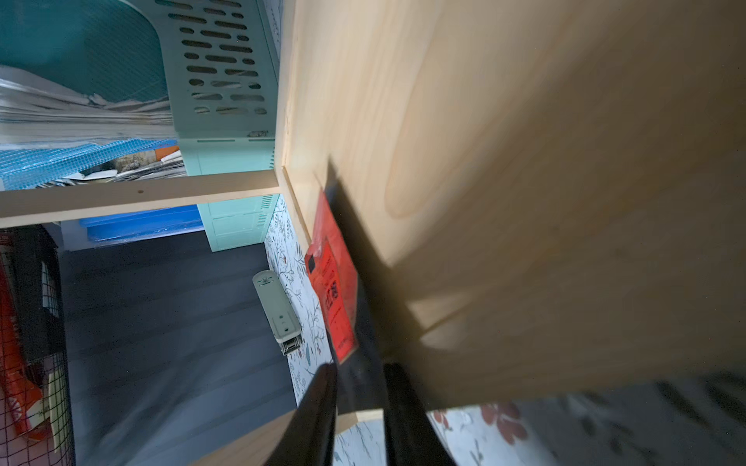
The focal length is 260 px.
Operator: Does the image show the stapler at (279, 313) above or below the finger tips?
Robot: Above.
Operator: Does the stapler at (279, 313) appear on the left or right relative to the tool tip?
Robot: Left.
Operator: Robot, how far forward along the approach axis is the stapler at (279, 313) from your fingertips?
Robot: 209 mm.
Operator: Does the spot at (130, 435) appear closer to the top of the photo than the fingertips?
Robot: No.
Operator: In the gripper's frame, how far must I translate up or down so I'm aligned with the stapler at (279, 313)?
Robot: 170 mm down.
